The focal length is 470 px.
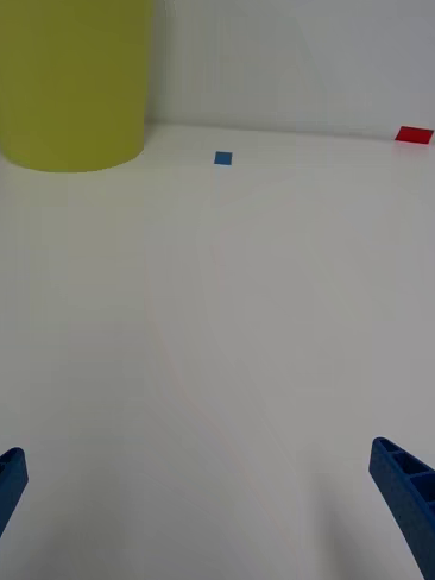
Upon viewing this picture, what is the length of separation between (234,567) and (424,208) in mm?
402

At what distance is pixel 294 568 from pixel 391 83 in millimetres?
579

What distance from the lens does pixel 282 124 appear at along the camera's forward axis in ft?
2.050

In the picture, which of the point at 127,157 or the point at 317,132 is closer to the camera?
the point at 127,157

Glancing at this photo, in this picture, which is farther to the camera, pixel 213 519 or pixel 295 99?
pixel 295 99

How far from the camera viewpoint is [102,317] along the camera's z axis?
0.296m

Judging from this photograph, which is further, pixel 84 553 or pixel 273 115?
pixel 273 115

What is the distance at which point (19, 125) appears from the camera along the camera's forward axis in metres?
0.448

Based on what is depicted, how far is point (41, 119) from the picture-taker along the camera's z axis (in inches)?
17.35

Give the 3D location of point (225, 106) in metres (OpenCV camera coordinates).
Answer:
(0.009, -0.232, 0.609)

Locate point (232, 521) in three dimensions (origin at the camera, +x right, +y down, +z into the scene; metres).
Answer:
(0.006, 0.099, 0.194)

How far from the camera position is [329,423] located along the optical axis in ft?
0.795

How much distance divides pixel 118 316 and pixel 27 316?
2.24 inches

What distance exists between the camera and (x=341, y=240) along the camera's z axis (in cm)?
40.5

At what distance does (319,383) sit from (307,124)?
45.0 centimetres

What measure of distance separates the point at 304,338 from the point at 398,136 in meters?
0.448

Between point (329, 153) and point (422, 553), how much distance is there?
0.529m

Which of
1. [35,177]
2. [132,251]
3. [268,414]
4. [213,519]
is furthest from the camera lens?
[35,177]

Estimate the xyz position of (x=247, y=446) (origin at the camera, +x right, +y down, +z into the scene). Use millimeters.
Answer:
(15, 77, 226)

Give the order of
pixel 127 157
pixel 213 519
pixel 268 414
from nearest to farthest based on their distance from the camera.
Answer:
1. pixel 213 519
2. pixel 268 414
3. pixel 127 157

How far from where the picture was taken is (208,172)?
0.503m

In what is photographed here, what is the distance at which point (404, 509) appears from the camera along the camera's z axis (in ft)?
0.390

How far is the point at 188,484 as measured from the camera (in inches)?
8.11
